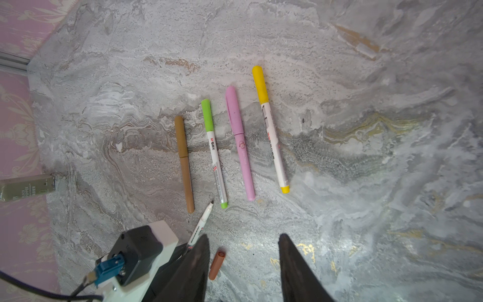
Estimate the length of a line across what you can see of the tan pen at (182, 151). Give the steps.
True size: about 13.8 cm
Opposite edges: (177, 116), (192, 212)
Size in the image = sqrt((192 - 177)^2 + (212 - 116)^2) = 97 px
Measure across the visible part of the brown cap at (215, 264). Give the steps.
True size: about 4.3 cm
Opposite edges: (209, 279), (222, 251)
Size in the image = sqrt((222 - 209)^2 + (279 - 251)^2) = 31 px
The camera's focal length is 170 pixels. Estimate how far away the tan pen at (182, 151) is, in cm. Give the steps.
Depth = focal length * true size / size in the image = 170 * 13.8 / 97 = 24.2 cm
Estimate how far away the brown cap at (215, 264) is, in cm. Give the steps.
Depth = focal length * true size / size in the image = 170 * 4.3 / 31 = 23.6 cm
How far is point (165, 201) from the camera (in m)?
0.288
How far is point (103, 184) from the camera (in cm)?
36.3
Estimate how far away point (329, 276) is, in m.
0.187
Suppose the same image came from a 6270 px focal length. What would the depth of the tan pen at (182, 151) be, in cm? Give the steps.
Depth = focal length * true size / size in the image = 6270 * 13.8 / 97 = 892.0 cm
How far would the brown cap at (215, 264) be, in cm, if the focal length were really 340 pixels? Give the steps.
Depth = focal length * true size / size in the image = 340 * 4.3 / 31 = 47.2 cm
